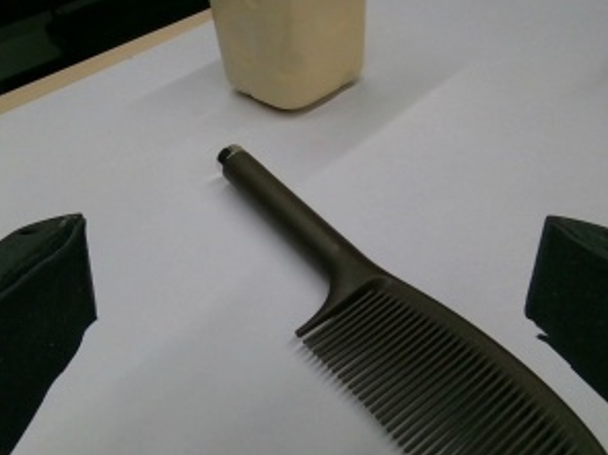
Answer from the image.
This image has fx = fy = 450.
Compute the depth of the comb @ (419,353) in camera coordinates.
16.2 cm
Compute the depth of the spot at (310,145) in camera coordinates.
27.6 cm
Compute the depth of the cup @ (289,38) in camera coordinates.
26.4 cm
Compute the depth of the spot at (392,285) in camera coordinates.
18.0 cm
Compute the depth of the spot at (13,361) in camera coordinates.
6.5 cm
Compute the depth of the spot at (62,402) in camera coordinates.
16.2 cm
